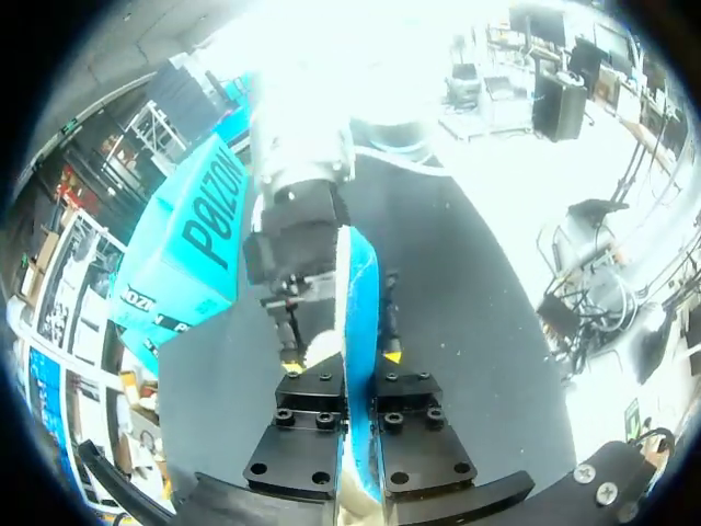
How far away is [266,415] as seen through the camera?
0.763 feet

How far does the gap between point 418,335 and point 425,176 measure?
23.9cm

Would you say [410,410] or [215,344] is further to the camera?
[215,344]

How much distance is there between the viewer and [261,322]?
30.0 centimetres

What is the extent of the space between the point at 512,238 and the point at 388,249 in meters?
1.011

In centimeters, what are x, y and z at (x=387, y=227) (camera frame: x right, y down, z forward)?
(4.0, -5.7, 30.5)

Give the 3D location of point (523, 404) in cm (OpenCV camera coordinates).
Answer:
(16.3, 13.3, 15.6)

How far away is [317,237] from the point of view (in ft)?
0.487

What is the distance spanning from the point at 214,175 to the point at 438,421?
50.4 centimetres

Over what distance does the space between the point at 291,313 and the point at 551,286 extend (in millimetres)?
987

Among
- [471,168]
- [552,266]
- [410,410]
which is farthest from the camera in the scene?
[471,168]

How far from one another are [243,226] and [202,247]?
0.465ft

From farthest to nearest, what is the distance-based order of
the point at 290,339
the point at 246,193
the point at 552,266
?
the point at 552,266 > the point at 246,193 > the point at 290,339

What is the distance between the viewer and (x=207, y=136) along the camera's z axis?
97.6 cm

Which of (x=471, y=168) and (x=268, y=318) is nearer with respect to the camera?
(x=268, y=318)

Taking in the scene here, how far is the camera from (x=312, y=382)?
0.081 m

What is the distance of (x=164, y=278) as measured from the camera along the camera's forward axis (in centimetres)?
23.6

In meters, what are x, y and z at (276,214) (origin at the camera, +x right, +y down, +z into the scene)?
(-0.060, -0.042, 0.161)

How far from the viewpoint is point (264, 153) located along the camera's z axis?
17.4 cm

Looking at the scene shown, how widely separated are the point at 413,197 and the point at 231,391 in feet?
1.262

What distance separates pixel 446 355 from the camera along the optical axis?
209mm

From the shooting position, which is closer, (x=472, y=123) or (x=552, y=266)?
(x=552, y=266)

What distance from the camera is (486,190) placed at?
1164mm
